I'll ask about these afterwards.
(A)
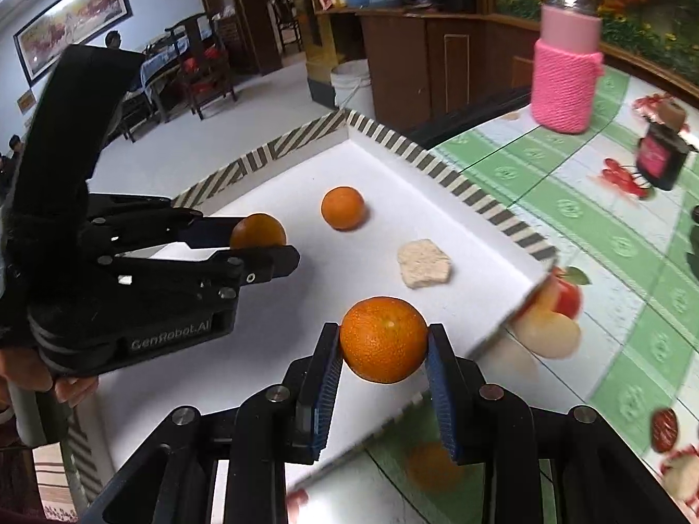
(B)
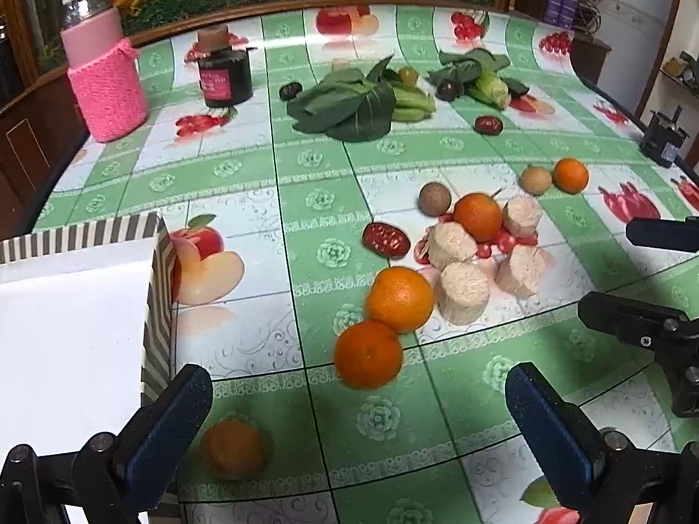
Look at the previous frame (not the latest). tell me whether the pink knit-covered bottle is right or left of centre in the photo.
right
